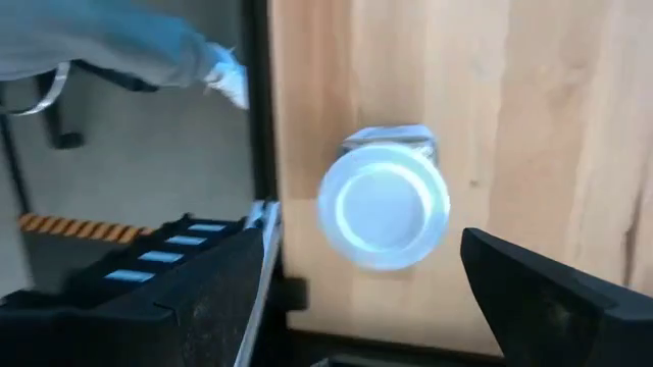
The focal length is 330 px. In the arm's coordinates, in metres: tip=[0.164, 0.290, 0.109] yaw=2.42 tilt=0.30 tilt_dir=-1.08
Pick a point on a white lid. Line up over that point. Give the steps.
White lid: pixel (384, 195)
Spot straight below the gripper: (367, 234)
Error right in the picture ≈ 0.005 m
Error up in the picture ≈ 0.014 m
Picture right, in the arm's axes = (cos(yaw), sin(yaw)) = (cos(2.42), sin(2.42)) = (-0.751, 0.661)
Picture up, in the arm's axes = (-sin(yaw), cos(yaw)) = (-0.661, -0.751)
Move = error right * picture right + error up * picture up = 0.005 * (-0.751, 0.661) + 0.014 * (-0.661, -0.751) = (-0.013, -0.007) m
New position = tip + move = (0.164, 0.290) + (-0.013, -0.007) = (0.151, 0.283) m
Length of the move = sqrt((-0.013)^2 + (-0.007)^2) = 0.015 m
Already lined up (within 0.02 m)? 0.015 < 0.02, so yes
